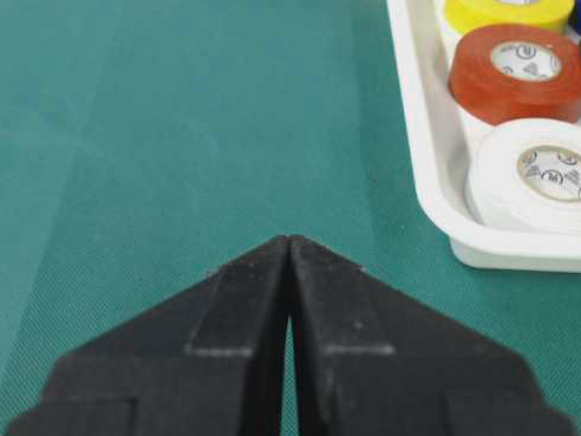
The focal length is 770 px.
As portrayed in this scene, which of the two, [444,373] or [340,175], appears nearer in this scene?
[444,373]

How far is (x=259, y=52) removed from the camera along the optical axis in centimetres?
43.7

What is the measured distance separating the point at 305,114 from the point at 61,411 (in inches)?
12.85

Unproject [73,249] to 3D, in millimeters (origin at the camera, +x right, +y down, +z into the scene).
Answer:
(-92, 13, 323)

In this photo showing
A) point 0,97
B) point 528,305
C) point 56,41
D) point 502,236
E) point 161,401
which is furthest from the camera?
point 56,41

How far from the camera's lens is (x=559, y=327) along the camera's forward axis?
312 mm

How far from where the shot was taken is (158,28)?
446 mm

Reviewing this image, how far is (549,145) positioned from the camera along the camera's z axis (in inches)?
14.15

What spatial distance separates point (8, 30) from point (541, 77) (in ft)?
0.962

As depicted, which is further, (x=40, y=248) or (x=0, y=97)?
(x=0, y=97)

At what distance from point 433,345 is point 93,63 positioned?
1.168 ft

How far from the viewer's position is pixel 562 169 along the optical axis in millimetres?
352

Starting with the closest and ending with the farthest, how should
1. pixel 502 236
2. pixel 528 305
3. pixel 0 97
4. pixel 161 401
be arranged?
pixel 161 401
pixel 502 236
pixel 528 305
pixel 0 97

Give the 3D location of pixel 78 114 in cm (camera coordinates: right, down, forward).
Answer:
(-10.7, -5.2, 38.7)

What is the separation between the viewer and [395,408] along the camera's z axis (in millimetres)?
85

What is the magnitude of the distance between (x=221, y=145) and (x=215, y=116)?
24 mm

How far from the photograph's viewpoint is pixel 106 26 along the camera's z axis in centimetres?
44.4

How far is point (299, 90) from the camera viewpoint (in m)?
0.414

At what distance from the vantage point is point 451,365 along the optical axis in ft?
0.310

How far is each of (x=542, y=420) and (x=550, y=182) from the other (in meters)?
0.282

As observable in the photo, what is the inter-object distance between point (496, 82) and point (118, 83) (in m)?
0.196

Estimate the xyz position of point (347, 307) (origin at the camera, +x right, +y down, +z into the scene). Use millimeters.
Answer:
(9, 14, 115)

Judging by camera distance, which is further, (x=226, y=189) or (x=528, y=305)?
(x=226, y=189)
